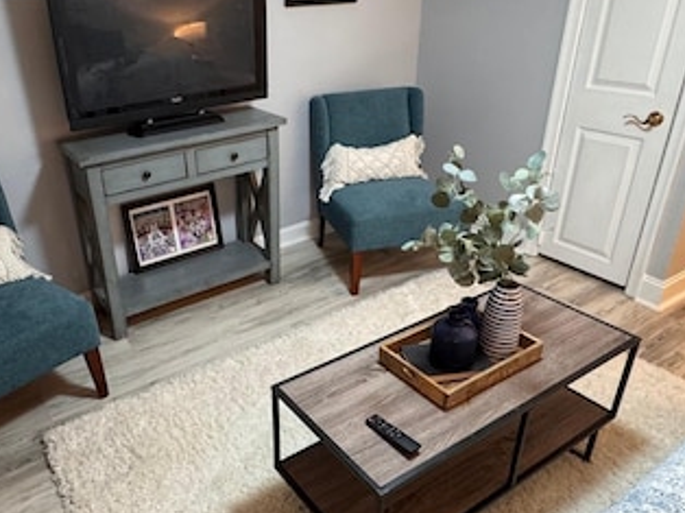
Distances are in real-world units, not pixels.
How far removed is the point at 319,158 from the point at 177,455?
5.77 feet

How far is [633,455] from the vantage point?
6.57 feet

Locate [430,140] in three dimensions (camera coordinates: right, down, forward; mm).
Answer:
(507, -735, 3627)

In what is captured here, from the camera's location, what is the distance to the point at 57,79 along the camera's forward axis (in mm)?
2177

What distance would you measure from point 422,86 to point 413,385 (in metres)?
2.48

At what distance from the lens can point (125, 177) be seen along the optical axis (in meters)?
2.18

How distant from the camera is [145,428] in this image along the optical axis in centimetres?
191

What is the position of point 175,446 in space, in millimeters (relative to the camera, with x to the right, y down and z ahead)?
(-604, 671, 1851)

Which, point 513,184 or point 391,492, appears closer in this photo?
point 391,492

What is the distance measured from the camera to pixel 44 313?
1.78 metres

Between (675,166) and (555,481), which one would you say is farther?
(675,166)

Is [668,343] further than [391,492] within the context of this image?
Yes

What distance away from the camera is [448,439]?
139cm

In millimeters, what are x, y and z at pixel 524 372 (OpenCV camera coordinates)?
(479, 322, 1641)

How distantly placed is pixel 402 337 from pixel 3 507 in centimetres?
138

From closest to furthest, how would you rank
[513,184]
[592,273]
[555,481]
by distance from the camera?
1. [513,184]
2. [555,481]
3. [592,273]

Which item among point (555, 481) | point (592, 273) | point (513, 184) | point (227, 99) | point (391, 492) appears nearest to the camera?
point (391, 492)

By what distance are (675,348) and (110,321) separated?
2.48 metres

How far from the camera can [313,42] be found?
2.98 metres

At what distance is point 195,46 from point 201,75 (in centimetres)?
13

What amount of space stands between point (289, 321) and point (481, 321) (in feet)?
3.82

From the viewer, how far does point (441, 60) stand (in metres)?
3.39

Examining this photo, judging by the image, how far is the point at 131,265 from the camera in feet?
8.68
